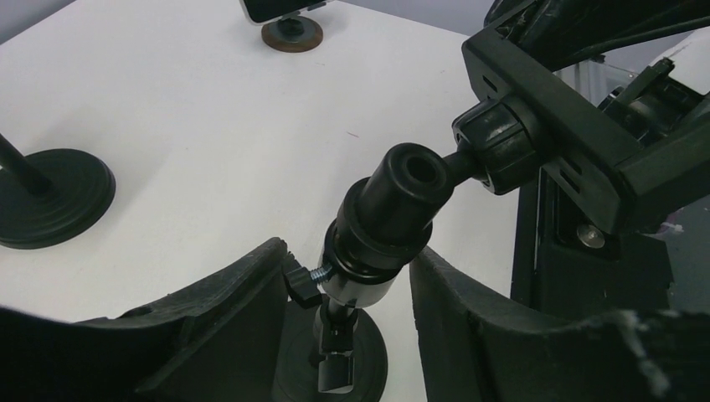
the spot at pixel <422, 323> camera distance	11.7cm
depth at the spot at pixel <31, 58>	46.7cm
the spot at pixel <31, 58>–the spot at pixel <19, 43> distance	4.0cm
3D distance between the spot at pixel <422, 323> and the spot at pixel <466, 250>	27.4cm
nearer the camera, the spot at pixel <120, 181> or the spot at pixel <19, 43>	the spot at pixel <120, 181>
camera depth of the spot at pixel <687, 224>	42.3cm
